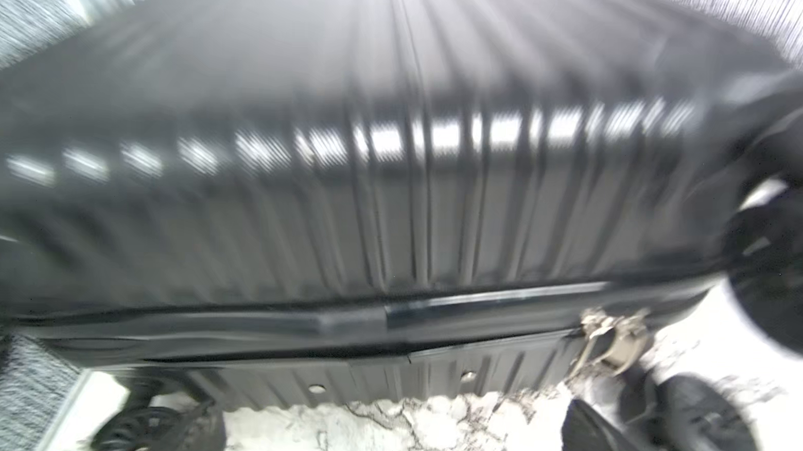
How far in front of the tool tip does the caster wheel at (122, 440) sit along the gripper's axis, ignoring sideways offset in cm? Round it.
6cm
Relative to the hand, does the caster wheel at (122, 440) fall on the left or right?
Left
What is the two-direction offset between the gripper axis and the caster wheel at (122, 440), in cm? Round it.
15cm left, 11cm down
